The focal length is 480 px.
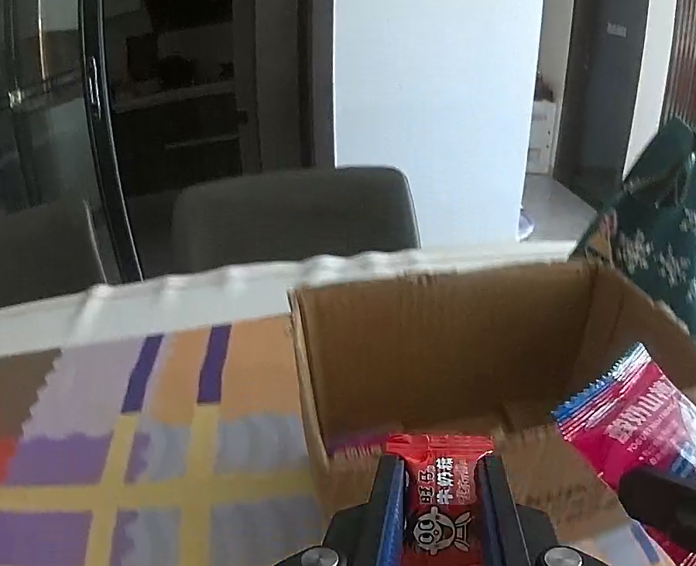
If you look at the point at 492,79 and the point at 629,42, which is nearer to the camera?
the point at 492,79

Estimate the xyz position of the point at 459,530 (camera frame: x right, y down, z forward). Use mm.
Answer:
(26, 61, 104)

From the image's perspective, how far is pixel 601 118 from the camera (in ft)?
9.61

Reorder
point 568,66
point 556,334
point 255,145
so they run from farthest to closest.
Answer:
point 568,66 > point 255,145 > point 556,334

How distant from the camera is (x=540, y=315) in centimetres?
33.8

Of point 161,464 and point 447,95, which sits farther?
point 447,95

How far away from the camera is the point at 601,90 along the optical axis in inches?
113.64

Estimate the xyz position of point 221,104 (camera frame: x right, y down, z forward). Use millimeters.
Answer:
(-900, -1233, 3050)

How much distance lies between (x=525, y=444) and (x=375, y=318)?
150 mm

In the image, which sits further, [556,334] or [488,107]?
[488,107]

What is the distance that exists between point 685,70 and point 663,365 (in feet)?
8.26

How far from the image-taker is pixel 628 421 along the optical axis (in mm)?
124

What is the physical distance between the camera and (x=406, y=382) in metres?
0.35

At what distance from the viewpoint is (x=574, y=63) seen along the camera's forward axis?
3.00 metres

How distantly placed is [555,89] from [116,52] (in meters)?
3.30

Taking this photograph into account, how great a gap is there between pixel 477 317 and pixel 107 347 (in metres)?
0.45

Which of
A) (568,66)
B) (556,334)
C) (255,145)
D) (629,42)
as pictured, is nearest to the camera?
(556,334)

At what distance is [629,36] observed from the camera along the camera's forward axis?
8.089 feet

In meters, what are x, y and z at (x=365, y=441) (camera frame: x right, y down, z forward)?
(0.012, 0.122, 0.353)

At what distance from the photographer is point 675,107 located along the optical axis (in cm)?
198.4

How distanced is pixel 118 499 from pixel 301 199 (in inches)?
19.16

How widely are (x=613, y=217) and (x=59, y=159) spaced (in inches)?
120.62

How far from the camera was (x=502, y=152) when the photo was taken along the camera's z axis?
1.40 meters
